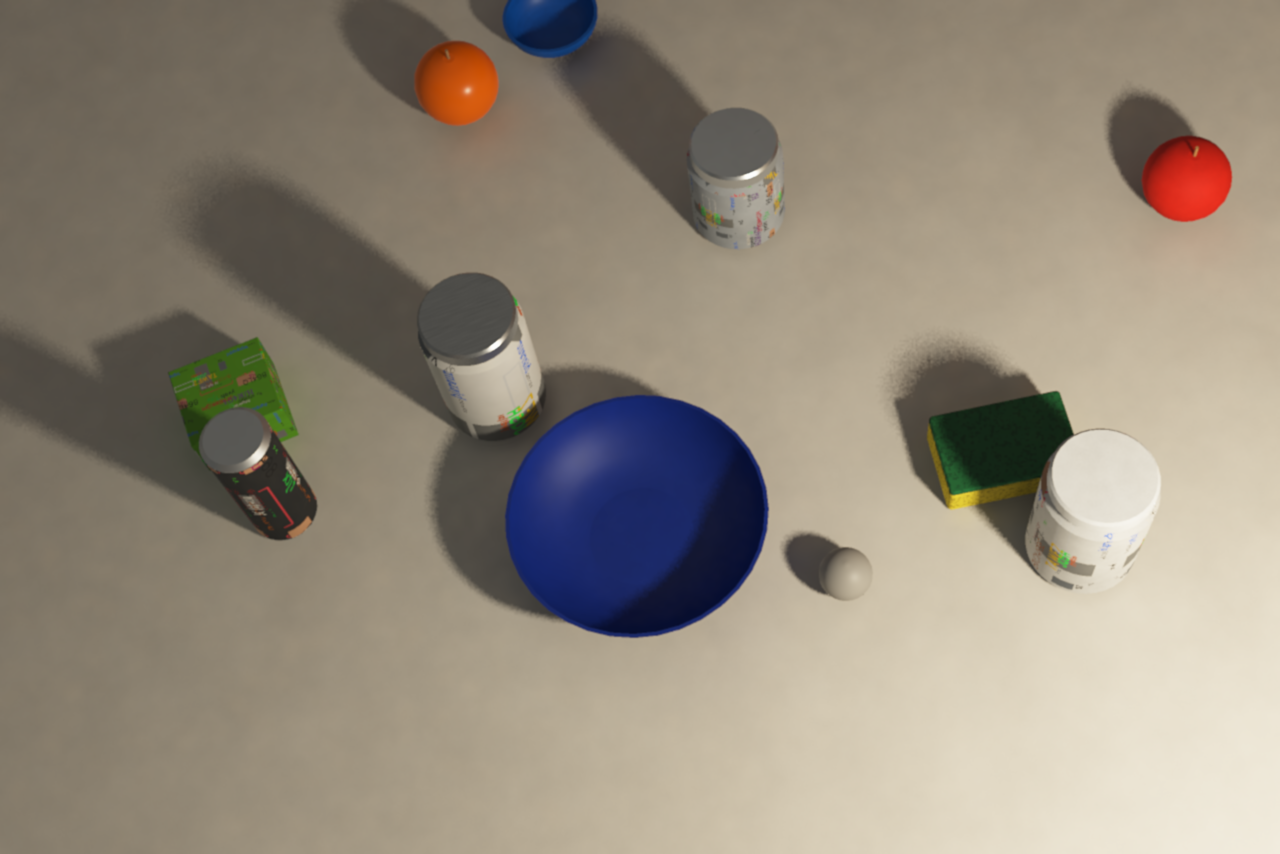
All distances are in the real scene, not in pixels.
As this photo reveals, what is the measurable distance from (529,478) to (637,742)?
217 millimetres

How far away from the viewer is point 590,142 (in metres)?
1.446

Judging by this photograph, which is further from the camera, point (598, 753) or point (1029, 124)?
point (1029, 124)

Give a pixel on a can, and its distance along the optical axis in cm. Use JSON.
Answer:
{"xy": [258, 473], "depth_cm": 119.8}

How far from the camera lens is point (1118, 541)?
1.125 metres

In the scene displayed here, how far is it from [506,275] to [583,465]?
20.2cm

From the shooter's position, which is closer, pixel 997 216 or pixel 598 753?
pixel 598 753

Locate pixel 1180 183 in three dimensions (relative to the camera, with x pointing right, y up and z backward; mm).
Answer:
(427, 192, -1303)

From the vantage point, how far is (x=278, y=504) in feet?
4.084

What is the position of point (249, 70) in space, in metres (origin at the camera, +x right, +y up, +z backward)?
(-0.360, 0.329, -1.521)

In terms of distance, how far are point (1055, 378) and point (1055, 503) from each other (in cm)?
19.8

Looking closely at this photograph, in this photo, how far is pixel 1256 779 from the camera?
1144mm

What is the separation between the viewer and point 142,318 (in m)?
1.409

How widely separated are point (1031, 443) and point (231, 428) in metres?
0.592

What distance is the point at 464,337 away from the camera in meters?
1.208

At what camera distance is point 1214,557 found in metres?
1.220

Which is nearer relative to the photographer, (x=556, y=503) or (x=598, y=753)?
(x=598, y=753)

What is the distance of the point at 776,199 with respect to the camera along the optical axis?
133.9cm
